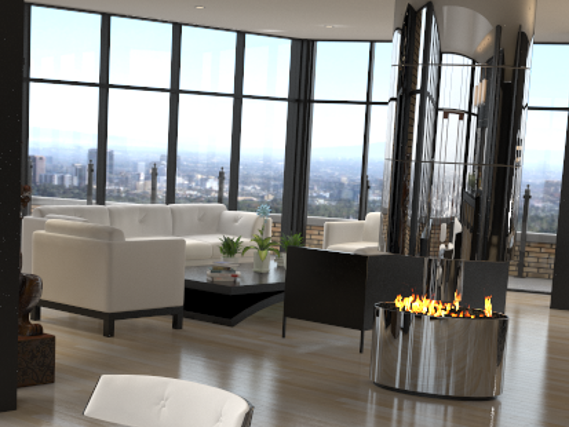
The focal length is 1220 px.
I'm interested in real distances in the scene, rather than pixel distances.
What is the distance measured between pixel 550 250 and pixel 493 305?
335cm

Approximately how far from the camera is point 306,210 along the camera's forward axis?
14.7 m

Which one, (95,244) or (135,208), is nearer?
(95,244)

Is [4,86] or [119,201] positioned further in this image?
[119,201]

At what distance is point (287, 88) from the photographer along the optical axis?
1447 centimetres

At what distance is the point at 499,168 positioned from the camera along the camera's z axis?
763 cm

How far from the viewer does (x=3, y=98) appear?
6561 mm

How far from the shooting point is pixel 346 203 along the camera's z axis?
573 inches

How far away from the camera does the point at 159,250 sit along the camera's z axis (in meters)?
9.69

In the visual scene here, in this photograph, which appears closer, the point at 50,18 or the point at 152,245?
the point at 152,245

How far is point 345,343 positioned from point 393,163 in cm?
225

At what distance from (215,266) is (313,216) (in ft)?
14.2

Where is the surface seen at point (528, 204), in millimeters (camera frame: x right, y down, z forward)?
(2702, -81, 13832)

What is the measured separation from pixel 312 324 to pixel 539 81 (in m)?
4.69

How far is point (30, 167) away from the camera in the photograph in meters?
11.7

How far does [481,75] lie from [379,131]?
6796 millimetres

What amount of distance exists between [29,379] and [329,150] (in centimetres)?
768

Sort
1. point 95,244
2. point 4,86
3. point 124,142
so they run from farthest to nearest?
point 124,142 → point 95,244 → point 4,86

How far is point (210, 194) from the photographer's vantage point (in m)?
13.6

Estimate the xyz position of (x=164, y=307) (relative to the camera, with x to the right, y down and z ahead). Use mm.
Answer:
(-971, 763, 9789)

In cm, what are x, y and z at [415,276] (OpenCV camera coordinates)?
(103, 50, 971)

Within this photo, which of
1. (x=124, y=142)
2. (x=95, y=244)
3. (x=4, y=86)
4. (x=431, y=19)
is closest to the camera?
(x=4, y=86)

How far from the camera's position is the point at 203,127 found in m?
13.5
